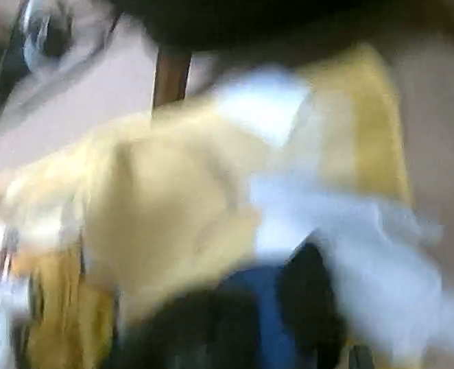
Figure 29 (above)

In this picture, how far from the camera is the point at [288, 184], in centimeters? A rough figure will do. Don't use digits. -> twenty-six centimetres
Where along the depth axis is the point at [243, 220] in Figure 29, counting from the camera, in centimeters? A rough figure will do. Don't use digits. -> twenty-seven centimetres
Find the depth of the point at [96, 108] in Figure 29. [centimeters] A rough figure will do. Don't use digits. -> forty-four centimetres
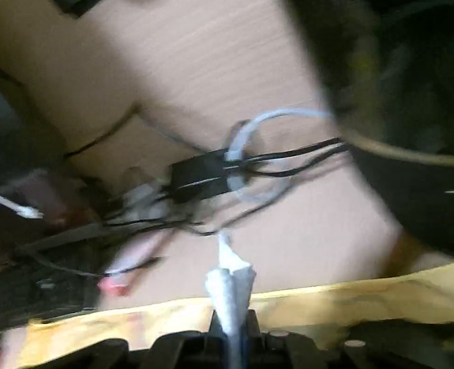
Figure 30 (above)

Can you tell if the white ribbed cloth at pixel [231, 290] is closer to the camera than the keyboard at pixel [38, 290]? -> yes
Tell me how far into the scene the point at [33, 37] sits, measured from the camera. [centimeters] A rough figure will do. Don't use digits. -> forty-one centimetres
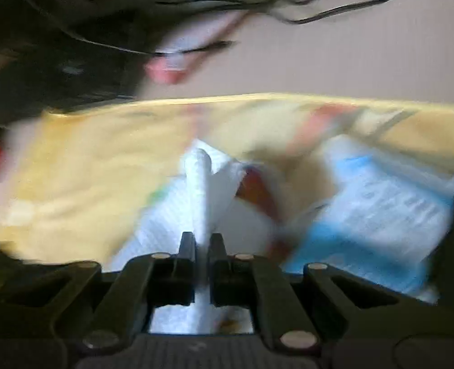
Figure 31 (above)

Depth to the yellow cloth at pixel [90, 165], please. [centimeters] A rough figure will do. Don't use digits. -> thirty-four centimetres
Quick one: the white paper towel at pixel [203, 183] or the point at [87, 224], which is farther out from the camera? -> the point at [87, 224]
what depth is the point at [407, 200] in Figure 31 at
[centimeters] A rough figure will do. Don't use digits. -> fifteen centimetres
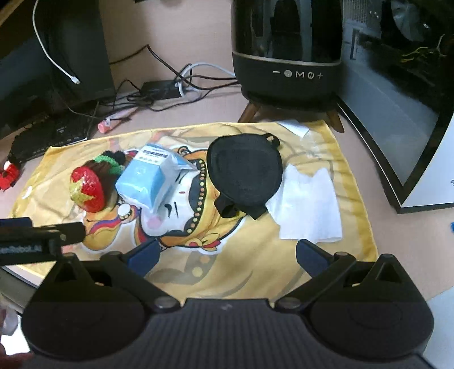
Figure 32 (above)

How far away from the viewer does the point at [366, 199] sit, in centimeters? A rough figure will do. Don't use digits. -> twenty-eight centimetres
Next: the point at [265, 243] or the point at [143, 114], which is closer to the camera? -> the point at [265, 243]
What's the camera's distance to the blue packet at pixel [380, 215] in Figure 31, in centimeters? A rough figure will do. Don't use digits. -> fifteen centimetres
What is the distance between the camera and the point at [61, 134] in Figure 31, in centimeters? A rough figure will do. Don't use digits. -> forty centimetres
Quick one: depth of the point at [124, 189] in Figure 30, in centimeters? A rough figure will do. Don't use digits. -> fifty-seven centimetres
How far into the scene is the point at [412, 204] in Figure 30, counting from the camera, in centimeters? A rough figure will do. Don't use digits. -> seventeen centimetres
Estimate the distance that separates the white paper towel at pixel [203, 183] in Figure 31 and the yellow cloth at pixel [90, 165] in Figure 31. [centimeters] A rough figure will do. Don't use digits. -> twenty-four centimetres
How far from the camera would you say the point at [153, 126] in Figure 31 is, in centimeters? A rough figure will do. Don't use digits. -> thirty-three centimetres
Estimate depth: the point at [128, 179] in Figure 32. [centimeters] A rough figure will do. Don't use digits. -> twenty-seven centimetres
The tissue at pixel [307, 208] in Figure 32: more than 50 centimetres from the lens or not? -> no
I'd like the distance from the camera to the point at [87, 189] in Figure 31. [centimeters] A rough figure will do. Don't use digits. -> thirty-three centimetres
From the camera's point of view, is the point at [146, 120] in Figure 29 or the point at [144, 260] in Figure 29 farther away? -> the point at [146, 120] in Figure 29
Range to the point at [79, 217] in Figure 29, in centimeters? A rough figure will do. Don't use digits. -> thirty-four centimetres
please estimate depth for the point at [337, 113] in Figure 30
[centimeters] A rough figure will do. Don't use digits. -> eighteen centimetres
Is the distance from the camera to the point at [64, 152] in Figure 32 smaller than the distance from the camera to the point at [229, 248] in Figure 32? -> no
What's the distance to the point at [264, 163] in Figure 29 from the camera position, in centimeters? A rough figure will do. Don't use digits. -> twenty-nine centimetres
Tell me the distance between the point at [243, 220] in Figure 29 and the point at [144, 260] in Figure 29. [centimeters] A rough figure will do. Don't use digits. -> six centimetres
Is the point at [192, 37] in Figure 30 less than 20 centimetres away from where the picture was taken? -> no
